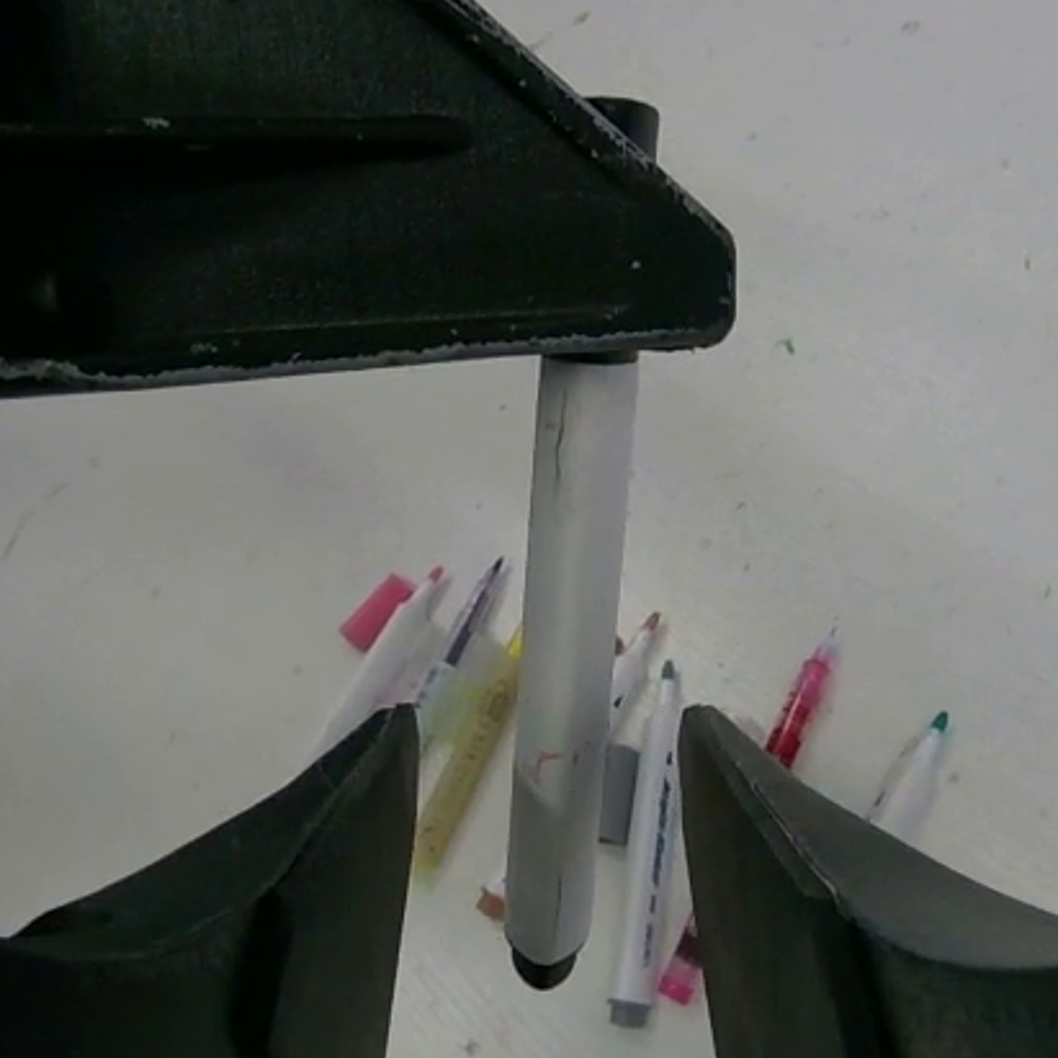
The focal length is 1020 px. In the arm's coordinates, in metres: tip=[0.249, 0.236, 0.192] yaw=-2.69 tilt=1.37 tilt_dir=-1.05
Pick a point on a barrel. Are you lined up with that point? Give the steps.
Barrel: at (575, 572)
Spot straight below the gripper: (743, 888)
Error right in the image ≈ 0.013 m, after correcting for the viewing angle (in raw pixels, the point is left of the landing spot)
Error up in the image ≈ 0.005 m
Image right, in the arm's axes = (cos(yaw), sin(yaw)) = (cos(-2.69), sin(-2.69)) = (-0.900, -0.436)
Image up, in the arm's axes = (-sin(yaw), cos(yaw)) = (0.436, -0.900)
Move = error right · image right + error up · image up = 0.013 · (-0.900, -0.436) + 0.005 · (0.436, -0.900) = (-0.010, -0.010) m
New position = tip + move = (0.249, 0.236) + (-0.010, -0.010) = (0.239, 0.226) m
Distance to move = √((-0.010)² + (-0.010)²) = 0.014 m
Lined up (within 0.02 m)? 0.014 < 0.02, so yes
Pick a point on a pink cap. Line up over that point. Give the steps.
Pink cap: at (377, 611)
Spot straight below the gripper: (743, 888)
Error right in the image ≈ -0.128 m
Error up in the image ≈ 0.107 m
Image right, in the arm's axes = (cos(yaw), sin(yaw)) = (cos(-2.69), sin(-2.69)) = (-0.900, -0.436)
Image up, in the arm's axes = (-sin(yaw), cos(yaw)) = (0.436, -0.900)
Move = error right · image right + error up · image up = -0.128 · (-0.900, -0.436) + 0.107 · (0.436, -0.900) = (0.162, -0.040) m
New position = tip + move = (0.249, 0.236) + (0.162, -0.040) = (0.411, 0.196) m
Distance to move = √(0.162² + (-0.040)²) = 0.167 m
Already lined up (within 0.02 m)? 0.167 ≥ 0.02, so no
